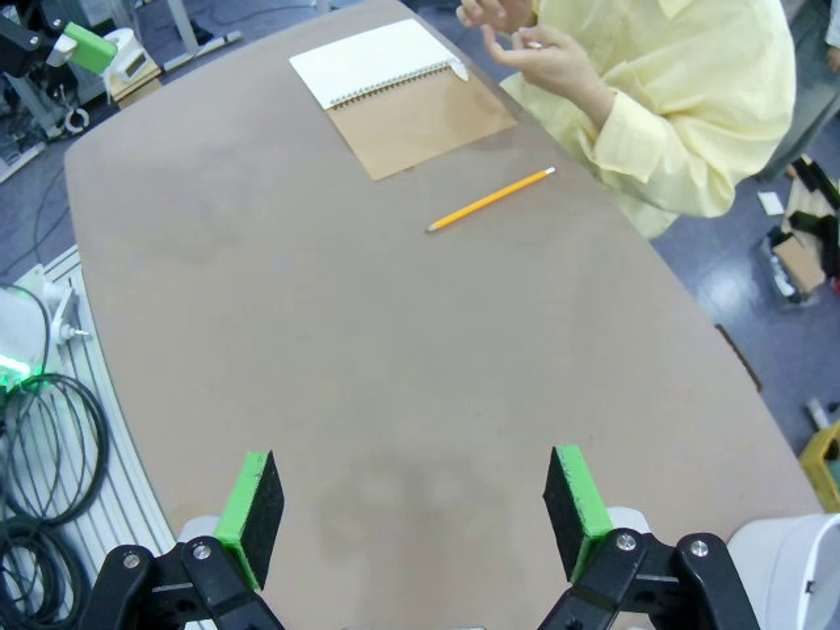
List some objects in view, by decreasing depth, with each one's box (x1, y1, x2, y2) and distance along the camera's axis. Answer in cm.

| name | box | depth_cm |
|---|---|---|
| brown cardboard box | [773, 236, 826, 293] | 139.8 |
| spiral notebook | [290, 18, 516, 180] | 58.1 |

